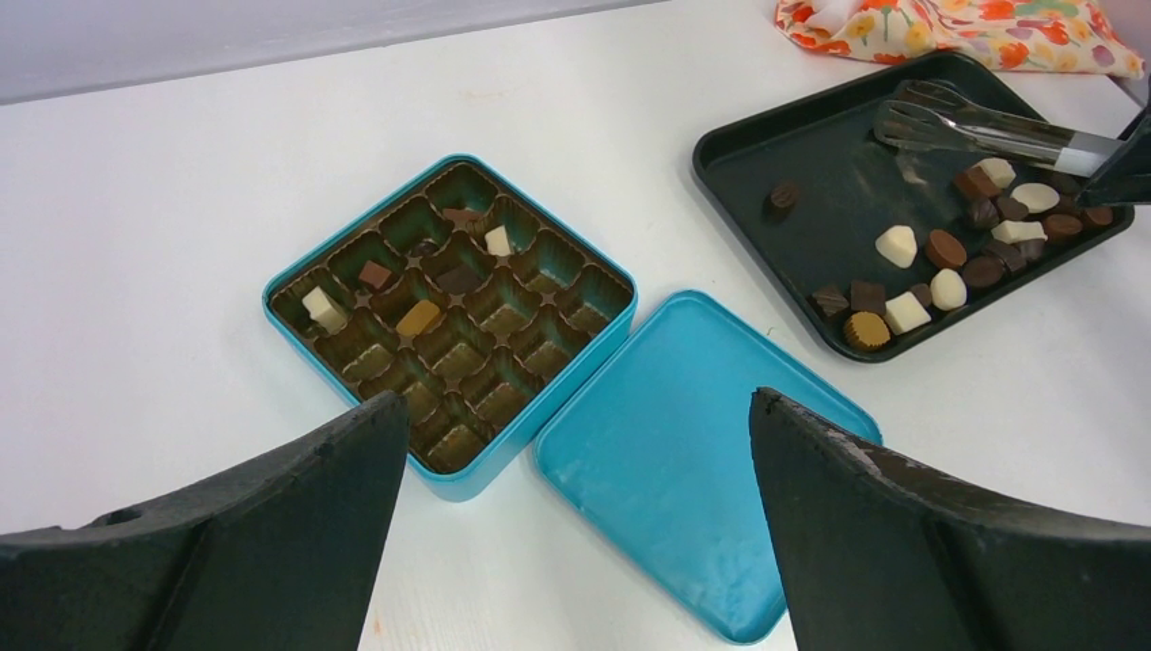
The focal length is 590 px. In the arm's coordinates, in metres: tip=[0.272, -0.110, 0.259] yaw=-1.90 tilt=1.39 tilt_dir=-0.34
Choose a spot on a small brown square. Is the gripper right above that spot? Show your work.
Small brown square: at (373, 274)
Going straight down, the gripper lands at: (560, 550)
Gap right in the image ≈ -0.133 m
Gap up in the image ≈ 0.171 m
Image right, in the arm's axes = (cos(yaw), sin(yaw)) = (cos(-1.90), sin(-1.90)) = (-0.323, -0.946)
Image up, in the arm's axes = (-sin(yaw), cos(yaw)) = (0.946, -0.323)
Move = gap right × image right + gap up × image up = -0.133 × (-0.323, -0.946) + 0.171 × (0.946, -0.323) = (0.205, 0.071) m
Target = tip + move = (0.272, -0.110) + (0.205, 0.071) = (0.477, -0.039) m
Length of the move = √(0.205² + 0.071²) = 0.217 m
Lined up (within 0.02 m)? 0.217 ≥ 0.02, so no
